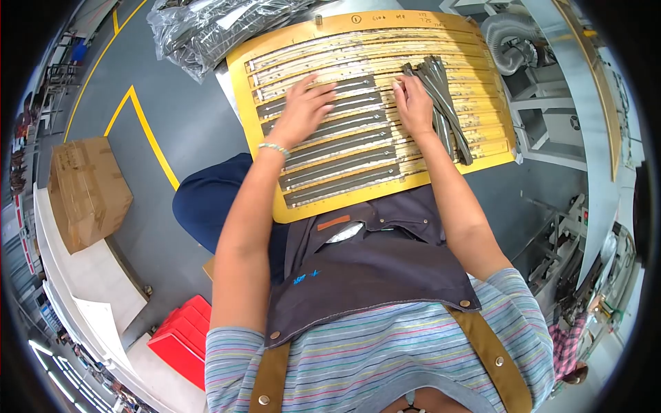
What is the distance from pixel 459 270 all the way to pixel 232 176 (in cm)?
44.1

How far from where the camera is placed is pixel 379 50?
360mm

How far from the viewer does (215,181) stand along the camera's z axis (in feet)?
1.27

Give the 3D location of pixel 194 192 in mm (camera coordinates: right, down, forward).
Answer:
(-268, -45, 366)

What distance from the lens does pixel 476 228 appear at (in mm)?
305

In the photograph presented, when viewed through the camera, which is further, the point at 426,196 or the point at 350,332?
the point at 426,196

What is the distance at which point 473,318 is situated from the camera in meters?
0.16

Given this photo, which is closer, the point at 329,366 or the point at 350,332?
the point at 329,366

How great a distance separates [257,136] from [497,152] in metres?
0.62

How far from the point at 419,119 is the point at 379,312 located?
0.36 meters

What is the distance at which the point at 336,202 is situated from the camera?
1.510ft

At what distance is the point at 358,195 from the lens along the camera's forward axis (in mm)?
456

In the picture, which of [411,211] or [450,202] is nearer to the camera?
[450,202]

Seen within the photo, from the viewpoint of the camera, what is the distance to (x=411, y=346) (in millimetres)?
175

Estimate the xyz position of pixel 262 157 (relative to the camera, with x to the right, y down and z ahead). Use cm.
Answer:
(-11.1, -9.8, 34.4)

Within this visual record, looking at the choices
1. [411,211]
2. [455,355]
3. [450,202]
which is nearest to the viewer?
[455,355]

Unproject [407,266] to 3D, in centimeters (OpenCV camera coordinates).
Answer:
(9.5, 6.2, 23.5)

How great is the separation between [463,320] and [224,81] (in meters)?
0.61

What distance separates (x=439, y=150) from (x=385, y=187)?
0.15 m

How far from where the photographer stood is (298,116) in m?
0.36

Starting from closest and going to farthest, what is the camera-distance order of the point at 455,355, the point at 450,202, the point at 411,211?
the point at 455,355
the point at 450,202
the point at 411,211

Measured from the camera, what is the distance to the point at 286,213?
0.46 meters

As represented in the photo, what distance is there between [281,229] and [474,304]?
1.296 feet
